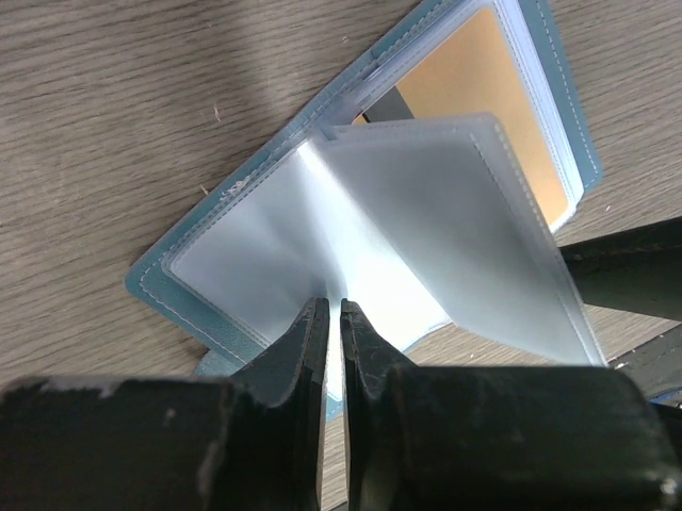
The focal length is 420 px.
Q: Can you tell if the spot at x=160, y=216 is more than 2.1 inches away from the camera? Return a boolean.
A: True
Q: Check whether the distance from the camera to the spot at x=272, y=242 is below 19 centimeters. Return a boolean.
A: True
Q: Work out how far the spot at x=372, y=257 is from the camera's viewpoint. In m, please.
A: 0.149 meters.
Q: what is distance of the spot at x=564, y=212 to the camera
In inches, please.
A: 6.3 inches.
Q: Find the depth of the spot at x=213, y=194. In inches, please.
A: 4.9 inches.
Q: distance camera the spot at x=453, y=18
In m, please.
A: 0.122 meters.
